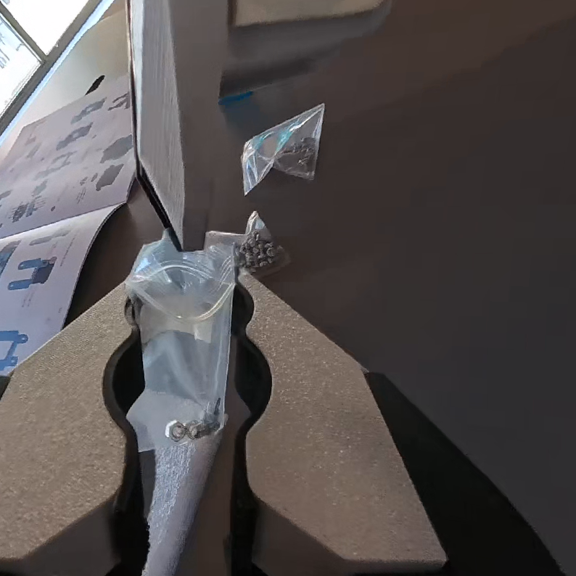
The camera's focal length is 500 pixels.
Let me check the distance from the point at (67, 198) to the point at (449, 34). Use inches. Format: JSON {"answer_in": 12.0}
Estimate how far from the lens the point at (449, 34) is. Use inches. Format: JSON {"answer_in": 11.9}
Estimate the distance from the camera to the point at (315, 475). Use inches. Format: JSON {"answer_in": 3.0}
